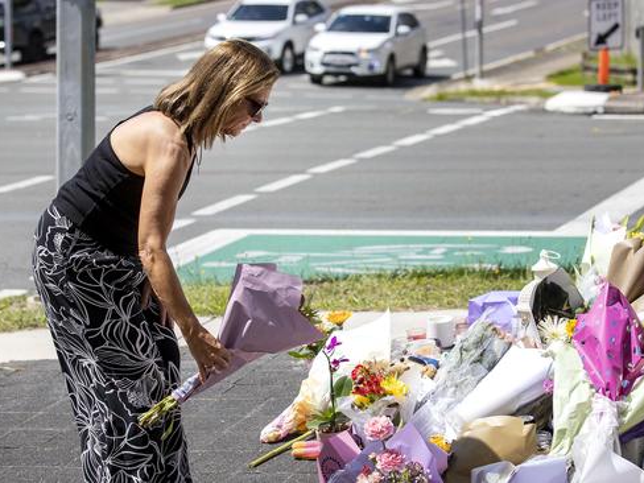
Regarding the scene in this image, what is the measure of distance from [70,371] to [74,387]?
5cm

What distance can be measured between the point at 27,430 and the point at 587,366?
8.64 feet

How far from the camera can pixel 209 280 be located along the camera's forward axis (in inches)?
394

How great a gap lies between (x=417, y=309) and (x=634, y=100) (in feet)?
44.9

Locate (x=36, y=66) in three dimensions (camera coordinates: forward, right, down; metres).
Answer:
(33.48, -6.38, -3.90)

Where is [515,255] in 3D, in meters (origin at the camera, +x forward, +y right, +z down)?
(10.90, 1.40, 0.10)

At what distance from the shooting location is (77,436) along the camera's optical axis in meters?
6.27

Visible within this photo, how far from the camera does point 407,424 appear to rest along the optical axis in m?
4.81

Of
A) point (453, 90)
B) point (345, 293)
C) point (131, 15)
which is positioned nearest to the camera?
point (345, 293)

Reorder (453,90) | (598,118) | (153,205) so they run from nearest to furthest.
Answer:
(153,205) < (598,118) < (453,90)

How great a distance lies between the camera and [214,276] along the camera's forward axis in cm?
1024

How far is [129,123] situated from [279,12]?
2915 cm

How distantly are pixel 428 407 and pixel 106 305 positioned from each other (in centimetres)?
124

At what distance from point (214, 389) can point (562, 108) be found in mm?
16005

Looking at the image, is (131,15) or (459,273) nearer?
(459,273)

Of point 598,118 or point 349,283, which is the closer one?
point 349,283

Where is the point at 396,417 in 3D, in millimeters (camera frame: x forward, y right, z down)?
(5013, 249, 588)

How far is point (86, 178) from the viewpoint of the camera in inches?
174

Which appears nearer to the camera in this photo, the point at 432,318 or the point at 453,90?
the point at 432,318

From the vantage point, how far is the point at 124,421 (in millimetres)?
4486

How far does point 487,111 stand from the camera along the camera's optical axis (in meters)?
22.6

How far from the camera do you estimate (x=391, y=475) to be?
4559 millimetres

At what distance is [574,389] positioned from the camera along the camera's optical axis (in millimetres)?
4808
